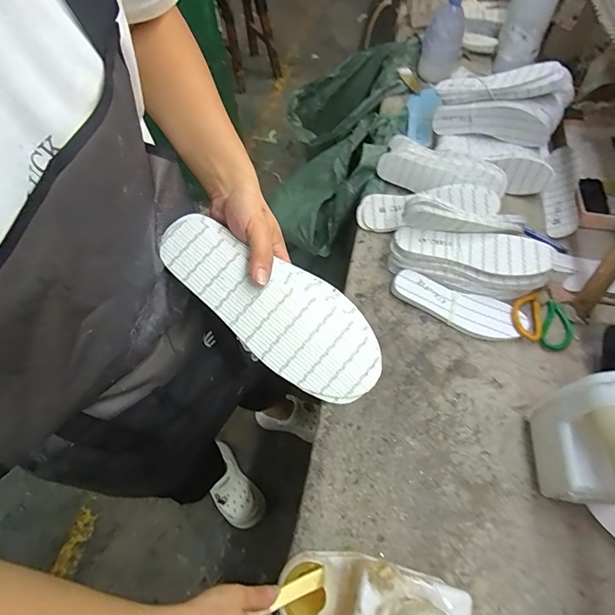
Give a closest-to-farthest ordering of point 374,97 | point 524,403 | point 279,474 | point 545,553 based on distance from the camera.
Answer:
1. point 545,553
2. point 524,403
3. point 374,97
4. point 279,474

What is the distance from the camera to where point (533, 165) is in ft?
2.578

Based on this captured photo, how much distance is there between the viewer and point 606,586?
499 mm

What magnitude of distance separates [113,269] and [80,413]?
6.97 inches

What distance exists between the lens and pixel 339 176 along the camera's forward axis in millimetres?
1028

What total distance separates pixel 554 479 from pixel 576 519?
5.3cm

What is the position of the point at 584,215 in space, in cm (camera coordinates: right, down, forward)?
(54.0, -18.0, 76.2)

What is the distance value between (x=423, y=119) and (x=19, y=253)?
958 mm

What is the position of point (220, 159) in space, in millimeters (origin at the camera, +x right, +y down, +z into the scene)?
(-88, -150, 406)

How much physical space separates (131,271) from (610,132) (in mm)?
1069

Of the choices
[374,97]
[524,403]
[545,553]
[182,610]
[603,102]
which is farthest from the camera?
[374,97]

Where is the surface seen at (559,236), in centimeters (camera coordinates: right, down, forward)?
(50.2, -14.3, 78.2)

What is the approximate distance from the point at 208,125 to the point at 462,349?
0.516 metres

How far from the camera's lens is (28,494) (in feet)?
3.843

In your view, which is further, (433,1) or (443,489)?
(433,1)

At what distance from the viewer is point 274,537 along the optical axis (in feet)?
3.687

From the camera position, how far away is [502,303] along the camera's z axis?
68.8cm

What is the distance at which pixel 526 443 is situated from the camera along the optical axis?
0.591 m

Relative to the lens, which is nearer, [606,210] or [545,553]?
[545,553]

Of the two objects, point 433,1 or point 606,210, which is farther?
point 433,1

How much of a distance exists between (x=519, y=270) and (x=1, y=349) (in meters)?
0.675

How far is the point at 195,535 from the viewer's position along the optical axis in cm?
113.9

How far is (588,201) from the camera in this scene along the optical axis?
2.546 ft
